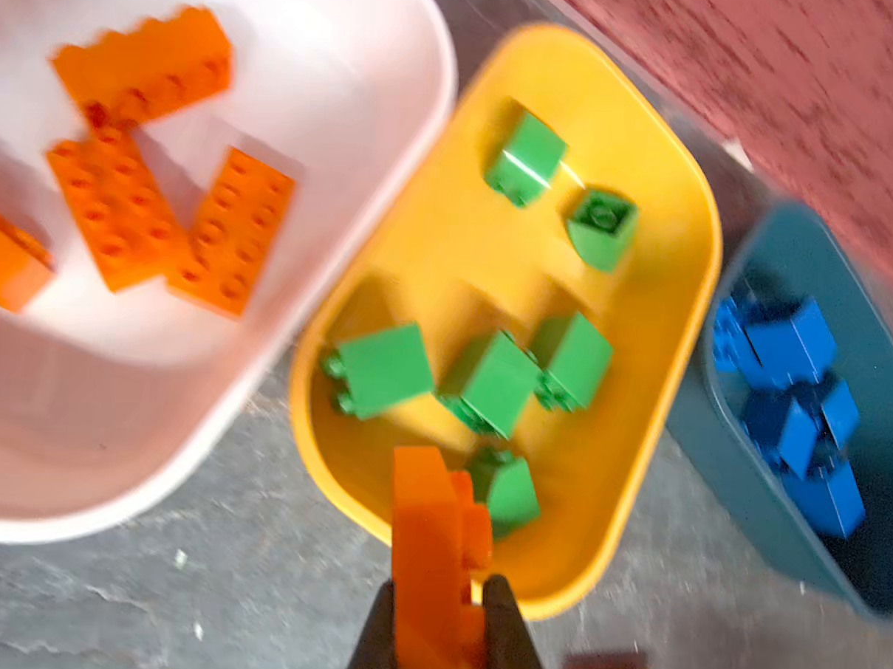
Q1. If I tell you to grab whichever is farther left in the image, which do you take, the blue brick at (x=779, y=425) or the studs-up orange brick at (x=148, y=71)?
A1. The studs-up orange brick

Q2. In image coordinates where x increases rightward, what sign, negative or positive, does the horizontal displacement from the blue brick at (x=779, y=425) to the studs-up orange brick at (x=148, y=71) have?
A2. Negative

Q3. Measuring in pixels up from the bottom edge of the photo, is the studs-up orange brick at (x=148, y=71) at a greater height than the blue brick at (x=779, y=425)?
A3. Yes

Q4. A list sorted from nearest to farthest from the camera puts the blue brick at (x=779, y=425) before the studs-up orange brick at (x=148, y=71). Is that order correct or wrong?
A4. Wrong

